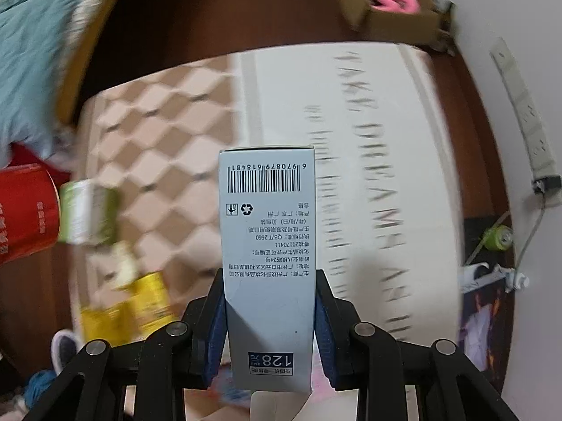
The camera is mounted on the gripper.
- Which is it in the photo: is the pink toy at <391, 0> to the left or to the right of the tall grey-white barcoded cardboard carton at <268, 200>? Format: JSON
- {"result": "right"}
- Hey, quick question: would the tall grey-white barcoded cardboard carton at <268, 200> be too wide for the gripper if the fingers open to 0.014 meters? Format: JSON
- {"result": true}
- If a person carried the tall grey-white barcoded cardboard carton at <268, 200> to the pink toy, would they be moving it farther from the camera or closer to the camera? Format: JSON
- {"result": "farther"}
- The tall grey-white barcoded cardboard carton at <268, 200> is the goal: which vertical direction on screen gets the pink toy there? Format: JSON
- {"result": "down"}
